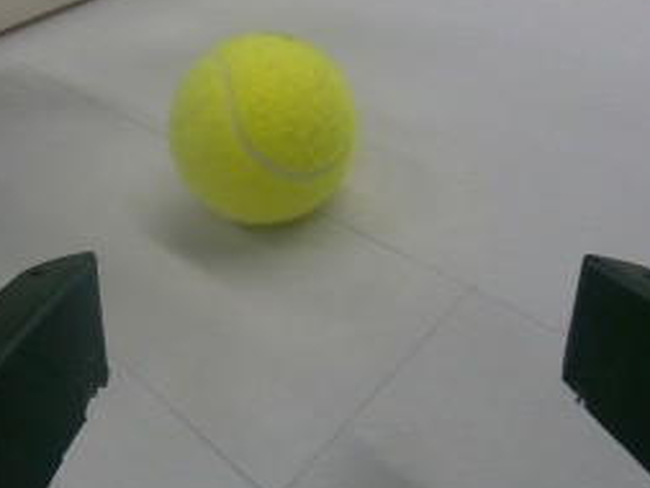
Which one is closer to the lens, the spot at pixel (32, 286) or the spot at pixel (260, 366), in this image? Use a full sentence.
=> Weighing the spot at pixel (32, 286) against the spot at pixel (260, 366) for camera distance, the nearer is the spot at pixel (32, 286).
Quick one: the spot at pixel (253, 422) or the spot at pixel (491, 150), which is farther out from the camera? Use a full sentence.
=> Comparing the spot at pixel (491, 150) with the spot at pixel (253, 422), the object at greater depth is the spot at pixel (491, 150).
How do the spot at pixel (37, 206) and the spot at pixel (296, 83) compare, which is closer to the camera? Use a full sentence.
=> Measured from the camera, the closer of the spot at pixel (37, 206) and the spot at pixel (296, 83) is the spot at pixel (296, 83).
